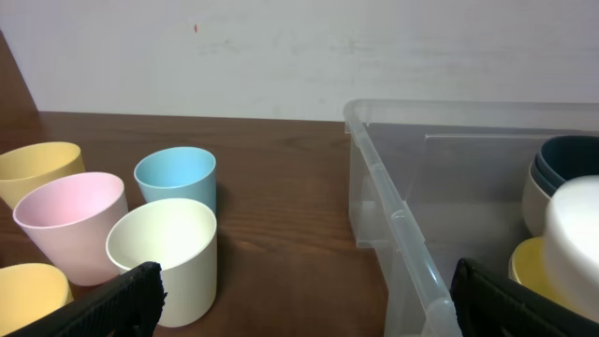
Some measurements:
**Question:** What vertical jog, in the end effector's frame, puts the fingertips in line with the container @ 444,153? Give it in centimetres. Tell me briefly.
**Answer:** You'd move 6.8 centimetres down.

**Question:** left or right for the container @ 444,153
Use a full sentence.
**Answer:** Aligning the TCP with the container @ 444,153 requires a shift to the right.

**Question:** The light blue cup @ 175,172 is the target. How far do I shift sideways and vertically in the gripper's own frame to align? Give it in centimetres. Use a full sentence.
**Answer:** It's 14.0 centimetres to the left and 8.0 centimetres down in the gripper's frame.

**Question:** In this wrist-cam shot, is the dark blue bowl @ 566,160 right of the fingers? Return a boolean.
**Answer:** True

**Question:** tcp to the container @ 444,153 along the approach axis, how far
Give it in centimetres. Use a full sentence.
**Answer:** In the gripper's forward direction, the gap from the tips to the container @ 444,153 measures 25.6 centimetres.

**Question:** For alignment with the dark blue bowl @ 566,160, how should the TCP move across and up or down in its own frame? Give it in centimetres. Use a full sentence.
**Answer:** It's 30.9 centimetres to the right and 7.3 centimetres down in the gripper's frame.

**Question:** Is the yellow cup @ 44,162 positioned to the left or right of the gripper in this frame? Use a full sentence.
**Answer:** From the hand's current position, the yellow cup @ 44,162 is to the left.

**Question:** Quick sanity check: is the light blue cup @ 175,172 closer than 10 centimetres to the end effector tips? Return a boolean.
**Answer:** False

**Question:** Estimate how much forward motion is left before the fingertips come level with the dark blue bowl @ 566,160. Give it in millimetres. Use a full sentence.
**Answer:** The approach depth from the fingertips to the dark blue bowl @ 566,160 is about 249 millimetres.

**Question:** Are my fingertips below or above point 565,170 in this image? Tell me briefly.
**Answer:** In the image, the fingertips are below point 565,170.

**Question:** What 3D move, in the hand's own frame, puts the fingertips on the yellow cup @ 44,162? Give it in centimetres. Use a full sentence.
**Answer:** The gripper should go 28.0 centimetres to the left, 6.5 centimetres down and 22.5 centimetres forward.

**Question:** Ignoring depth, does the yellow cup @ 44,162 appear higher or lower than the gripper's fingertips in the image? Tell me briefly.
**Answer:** The yellow cup @ 44,162 is higher in the image.

